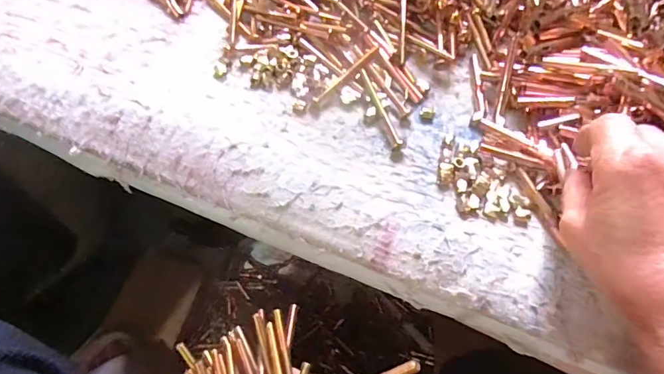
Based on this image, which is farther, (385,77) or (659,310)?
(385,77)

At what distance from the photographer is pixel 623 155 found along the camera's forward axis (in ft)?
0.69

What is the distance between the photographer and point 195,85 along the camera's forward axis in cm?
31.2

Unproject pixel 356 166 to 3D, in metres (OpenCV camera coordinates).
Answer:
(0.017, -0.015, 0.296)

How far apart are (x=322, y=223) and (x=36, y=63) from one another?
0.775 ft

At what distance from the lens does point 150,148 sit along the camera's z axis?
28.3cm

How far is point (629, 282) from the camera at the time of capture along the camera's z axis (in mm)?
204

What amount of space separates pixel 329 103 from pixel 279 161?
0.06m

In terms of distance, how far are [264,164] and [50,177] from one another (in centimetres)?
37.3

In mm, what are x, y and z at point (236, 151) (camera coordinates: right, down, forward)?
(-63, -24, 283)

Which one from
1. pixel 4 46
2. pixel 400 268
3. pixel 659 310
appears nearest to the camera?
pixel 659 310

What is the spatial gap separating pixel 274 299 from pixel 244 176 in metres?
0.49

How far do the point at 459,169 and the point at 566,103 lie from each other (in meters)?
0.09

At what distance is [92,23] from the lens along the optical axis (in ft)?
1.07

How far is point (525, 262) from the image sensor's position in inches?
10.76

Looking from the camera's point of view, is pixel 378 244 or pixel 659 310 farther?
pixel 378 244

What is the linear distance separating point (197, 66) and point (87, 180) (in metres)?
0.34

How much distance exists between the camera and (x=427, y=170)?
0.998 ft

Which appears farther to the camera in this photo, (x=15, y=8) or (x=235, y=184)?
(x=15, y=8)

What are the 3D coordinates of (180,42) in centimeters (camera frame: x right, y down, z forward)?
(-12.2, -11.6, 33.6)

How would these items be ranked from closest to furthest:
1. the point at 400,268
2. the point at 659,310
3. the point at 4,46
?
1. the point at 659,310
2. the point at 400,268
3. the point at 4,46

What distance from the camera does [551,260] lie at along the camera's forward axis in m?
0.28

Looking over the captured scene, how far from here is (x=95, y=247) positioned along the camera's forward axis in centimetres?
61.1
